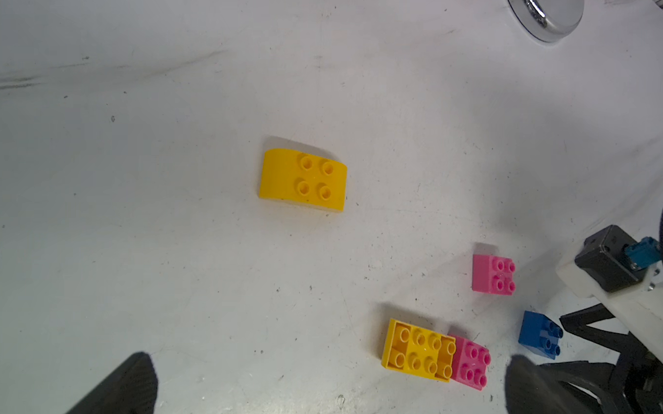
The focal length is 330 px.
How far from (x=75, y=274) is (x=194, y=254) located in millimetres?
57

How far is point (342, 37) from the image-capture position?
26.0 cm

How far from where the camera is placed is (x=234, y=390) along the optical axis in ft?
0.688

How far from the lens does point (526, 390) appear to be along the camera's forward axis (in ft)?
0.278

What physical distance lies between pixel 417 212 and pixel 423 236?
2.1cm

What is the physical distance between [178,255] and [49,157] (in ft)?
0.264

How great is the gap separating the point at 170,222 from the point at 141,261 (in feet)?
0.081

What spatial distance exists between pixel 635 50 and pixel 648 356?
1.759ft

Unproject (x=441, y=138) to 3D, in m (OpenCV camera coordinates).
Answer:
(0.105, -0.061, 0.308)

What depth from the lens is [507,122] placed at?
35.7 centimetres

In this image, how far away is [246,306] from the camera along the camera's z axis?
215 millimetres

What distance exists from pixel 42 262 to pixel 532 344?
0.388 m

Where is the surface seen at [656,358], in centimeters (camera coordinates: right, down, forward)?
(22.9, 10.0, 23.9)

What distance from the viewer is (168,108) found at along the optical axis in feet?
0.648

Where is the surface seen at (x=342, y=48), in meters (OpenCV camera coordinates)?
(0.010, -0.121, 0.260)

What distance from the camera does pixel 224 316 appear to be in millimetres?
208

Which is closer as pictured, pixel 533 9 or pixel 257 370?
pixel 257 370

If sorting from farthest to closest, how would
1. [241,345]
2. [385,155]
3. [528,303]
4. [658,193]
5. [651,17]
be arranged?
1. [651,17]
2. [658,193]
3. [528,303]
4. [385,155]
5. [241,345]

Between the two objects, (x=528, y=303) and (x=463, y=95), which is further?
(x=528, y=303)

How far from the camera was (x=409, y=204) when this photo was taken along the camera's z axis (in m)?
0.284

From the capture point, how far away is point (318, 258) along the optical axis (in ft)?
0.790

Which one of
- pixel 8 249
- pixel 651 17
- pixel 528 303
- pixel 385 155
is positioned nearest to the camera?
pixel 8 249

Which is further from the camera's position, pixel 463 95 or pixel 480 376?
pixel 463 95
